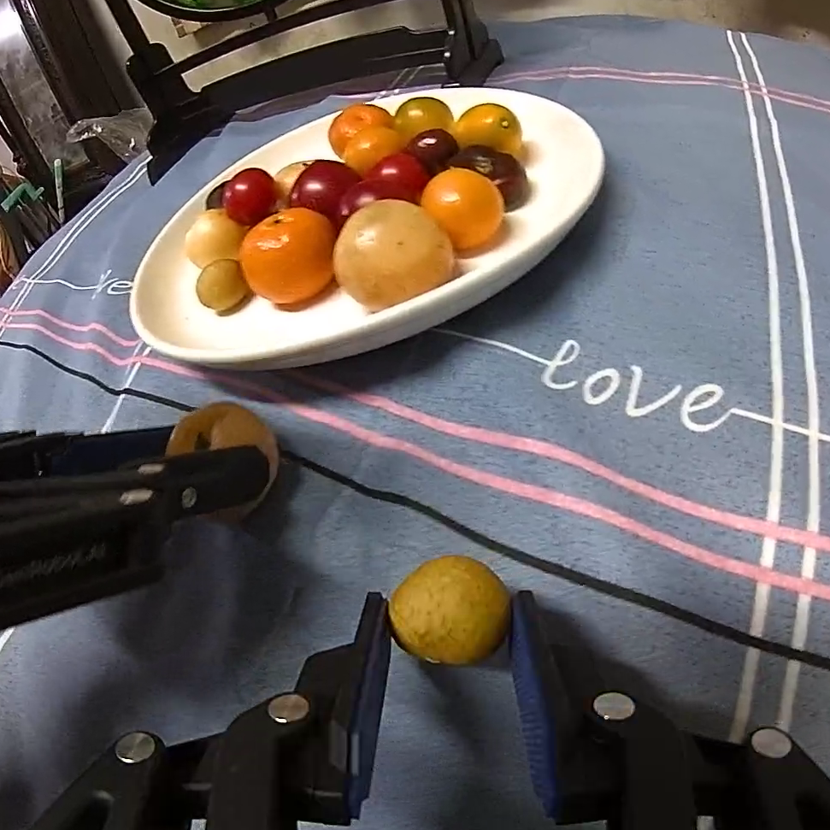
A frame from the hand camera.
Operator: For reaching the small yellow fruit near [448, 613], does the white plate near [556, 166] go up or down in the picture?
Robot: Down.
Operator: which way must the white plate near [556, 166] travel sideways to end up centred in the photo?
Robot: Left.
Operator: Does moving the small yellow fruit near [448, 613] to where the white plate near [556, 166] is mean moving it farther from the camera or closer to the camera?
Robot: Farther.
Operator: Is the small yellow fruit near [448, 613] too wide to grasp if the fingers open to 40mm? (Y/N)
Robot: N.
